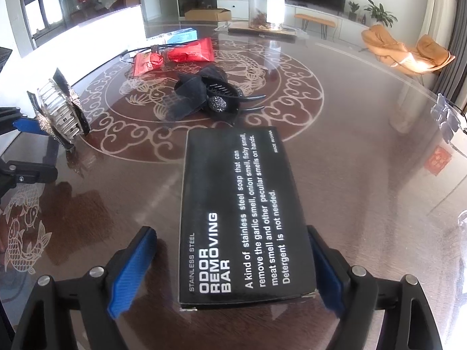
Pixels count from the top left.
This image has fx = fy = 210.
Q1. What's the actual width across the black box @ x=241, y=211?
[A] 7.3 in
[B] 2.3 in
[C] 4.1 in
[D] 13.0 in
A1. B

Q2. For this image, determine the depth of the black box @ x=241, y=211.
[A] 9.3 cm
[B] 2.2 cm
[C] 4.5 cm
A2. A

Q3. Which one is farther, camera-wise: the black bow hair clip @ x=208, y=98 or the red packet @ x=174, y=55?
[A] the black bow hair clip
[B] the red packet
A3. B

